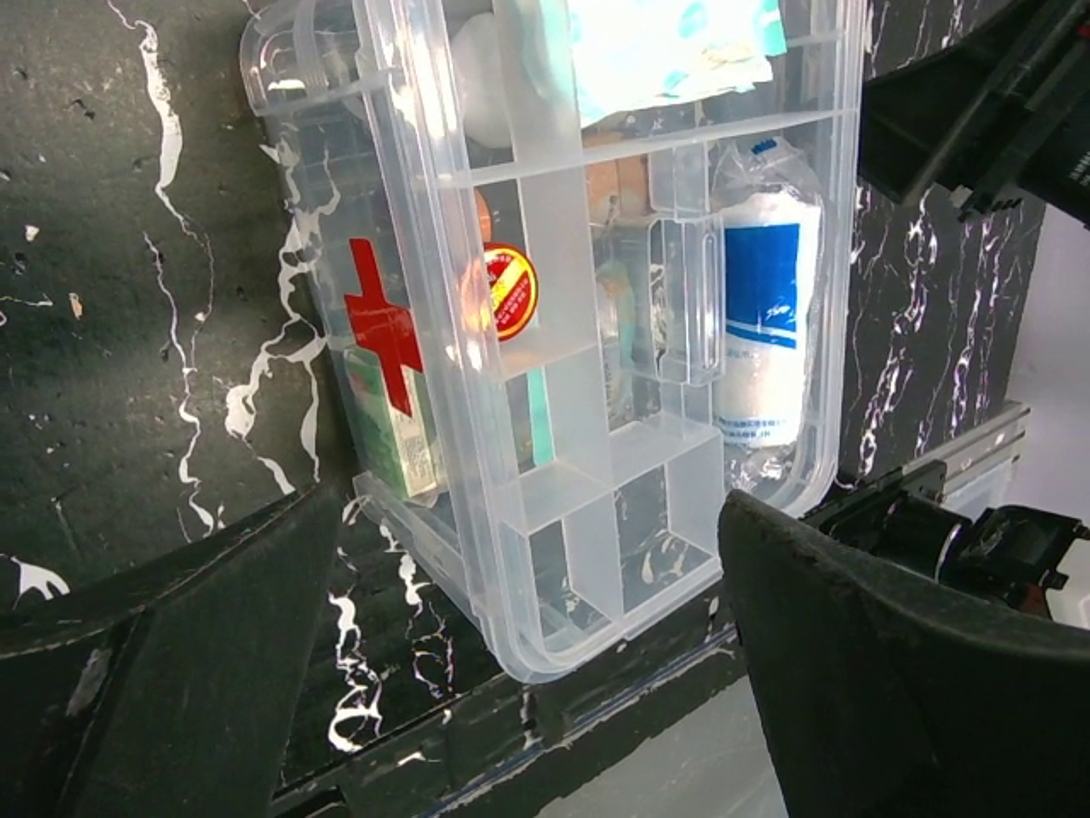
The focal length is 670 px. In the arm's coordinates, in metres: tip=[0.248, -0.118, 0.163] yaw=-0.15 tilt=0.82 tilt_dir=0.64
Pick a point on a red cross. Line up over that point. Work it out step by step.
Red cross: pixel (384, 331)
Where the gripper would land: (478, 470)
Offset right in the picture ≈ 0.005 m (measured parallel to the ground, though from here the point appears left of the landing spot)
Offset up in the picture ≈ 0.024 m
Picture right, in the arm's axes = (cos(yaw), sin(yaw)) = (cos(-0.15), sin(-0.15)) = (0.989, -0.149)
Picture up, in the arm's axes = (-sin(yaw), cos(yaw)) = (0.149, 0.989)
Move = offset right · picture right + offset up · picture up = 0.005 · (0.989, -0.149) + 0.024 · (0.149, 0.989) = (0.009, 0.023) m
Target = tip + move = (0.248, -0.118) + (0.009, 0.023) = (0.257, -0.095) m
Length of the move = √(0.009² + 0.023²) = 0.025 m
Lined up already (within 0.02 m)? 0.025 ≥ 0.02, so no
